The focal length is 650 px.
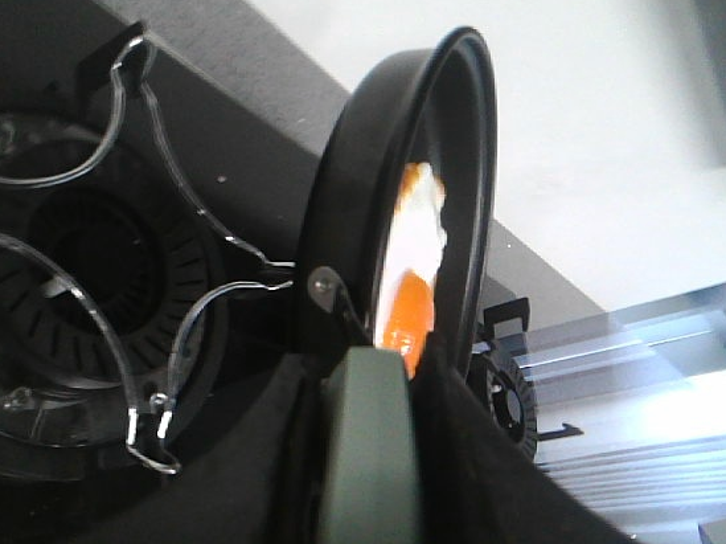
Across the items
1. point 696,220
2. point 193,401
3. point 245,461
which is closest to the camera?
point 245,461

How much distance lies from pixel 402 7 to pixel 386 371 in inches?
18.05

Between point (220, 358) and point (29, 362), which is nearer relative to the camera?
point (29, 362)

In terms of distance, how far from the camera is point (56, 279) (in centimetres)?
27.1

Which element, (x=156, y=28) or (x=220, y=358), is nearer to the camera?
(x=220, y=358)

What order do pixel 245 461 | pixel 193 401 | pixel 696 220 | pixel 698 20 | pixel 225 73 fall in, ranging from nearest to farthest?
pixel 245 461 < pixel 193 401 < pixel 225 73 < pixel 698 20 < pixel 696 220

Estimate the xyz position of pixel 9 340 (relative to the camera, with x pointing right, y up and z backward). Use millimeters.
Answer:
(-134, -26, -251)

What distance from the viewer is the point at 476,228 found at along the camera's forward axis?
297mm

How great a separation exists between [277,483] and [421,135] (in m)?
0.212

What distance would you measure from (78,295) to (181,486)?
8.93 inches

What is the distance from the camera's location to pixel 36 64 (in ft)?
1.080

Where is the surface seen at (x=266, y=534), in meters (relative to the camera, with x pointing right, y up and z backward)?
(-0.010, -0.026, -0.067)

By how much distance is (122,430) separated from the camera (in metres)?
0.299

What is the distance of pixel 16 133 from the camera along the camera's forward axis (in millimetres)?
292

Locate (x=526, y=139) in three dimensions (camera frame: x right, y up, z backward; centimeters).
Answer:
(17.0, 13.7, -66.9)

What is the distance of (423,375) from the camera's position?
116 mm

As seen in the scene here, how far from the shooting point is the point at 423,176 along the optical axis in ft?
0.827

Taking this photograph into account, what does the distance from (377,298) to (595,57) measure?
19.24 inches

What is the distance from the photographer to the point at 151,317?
310 mm

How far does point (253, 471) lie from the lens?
0.079 metres

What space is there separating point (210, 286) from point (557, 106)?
41.8 cm

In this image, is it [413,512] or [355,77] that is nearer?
[413,512]

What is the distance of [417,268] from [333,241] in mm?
78
